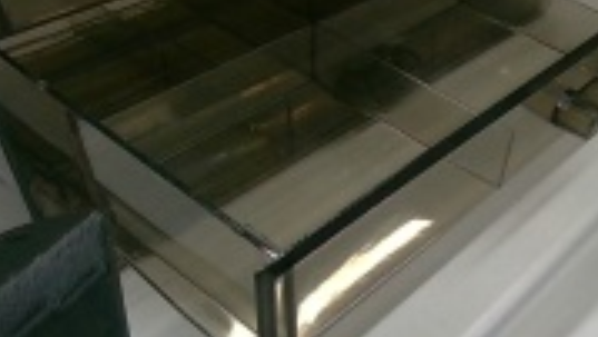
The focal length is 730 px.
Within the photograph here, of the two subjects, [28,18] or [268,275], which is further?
[28,18]

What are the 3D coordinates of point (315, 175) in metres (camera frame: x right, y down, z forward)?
(0.006, 0.002, 0.238)

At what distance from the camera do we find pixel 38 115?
16.5 centimetres

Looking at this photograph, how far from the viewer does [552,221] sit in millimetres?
211

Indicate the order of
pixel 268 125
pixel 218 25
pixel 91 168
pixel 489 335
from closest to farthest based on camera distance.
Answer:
pixel 91 168
pixel 489 335
pixel 218 25
pixel 268 125

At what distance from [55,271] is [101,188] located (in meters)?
0.084

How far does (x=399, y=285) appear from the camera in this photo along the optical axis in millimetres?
194

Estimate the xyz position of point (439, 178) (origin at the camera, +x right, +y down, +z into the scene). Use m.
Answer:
(0.029, 0.002, 0.147)

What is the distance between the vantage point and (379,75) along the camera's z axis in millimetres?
248

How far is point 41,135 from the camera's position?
169mm

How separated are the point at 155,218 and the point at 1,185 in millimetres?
63

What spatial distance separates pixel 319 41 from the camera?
22.5 cm

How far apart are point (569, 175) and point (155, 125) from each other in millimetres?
129

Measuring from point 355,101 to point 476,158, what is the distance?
0.303 ft

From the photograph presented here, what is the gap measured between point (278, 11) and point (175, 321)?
0.090 m

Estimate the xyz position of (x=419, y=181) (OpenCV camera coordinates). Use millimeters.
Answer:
(24, 3, 140)

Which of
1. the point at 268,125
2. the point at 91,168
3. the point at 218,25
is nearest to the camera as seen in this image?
the point at 91,168

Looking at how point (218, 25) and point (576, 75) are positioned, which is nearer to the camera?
point (576, 75)

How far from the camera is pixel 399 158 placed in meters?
0.243

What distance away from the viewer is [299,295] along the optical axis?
12.8 cm

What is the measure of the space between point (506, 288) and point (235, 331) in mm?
84

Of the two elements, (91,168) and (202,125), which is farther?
(202,125)

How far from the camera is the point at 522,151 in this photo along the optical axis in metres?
0.179
